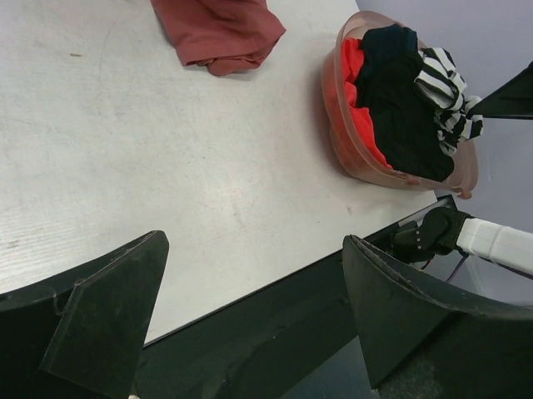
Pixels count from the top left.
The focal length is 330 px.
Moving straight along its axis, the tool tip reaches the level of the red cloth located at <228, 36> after 41 cm.
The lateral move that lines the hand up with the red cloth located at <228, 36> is 5 cm left.
